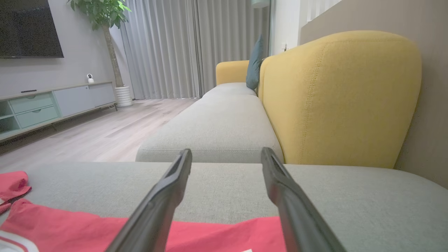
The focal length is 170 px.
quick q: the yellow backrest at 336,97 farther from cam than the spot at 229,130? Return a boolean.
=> false
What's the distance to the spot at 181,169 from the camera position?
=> roughly 0.092 m
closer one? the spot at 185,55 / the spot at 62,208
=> the spot at 62,208
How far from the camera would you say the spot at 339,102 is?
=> roughly 0.442 m
